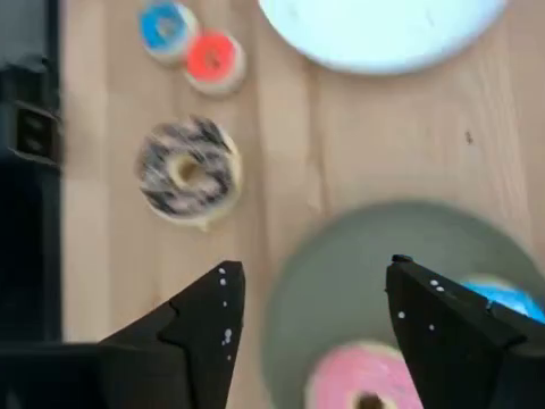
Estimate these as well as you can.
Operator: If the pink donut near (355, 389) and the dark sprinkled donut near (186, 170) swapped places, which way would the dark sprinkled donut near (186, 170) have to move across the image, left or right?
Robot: right
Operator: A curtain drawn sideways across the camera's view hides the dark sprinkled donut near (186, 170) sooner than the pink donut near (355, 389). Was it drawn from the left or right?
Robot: left
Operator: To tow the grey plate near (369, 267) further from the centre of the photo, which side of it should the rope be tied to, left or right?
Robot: right
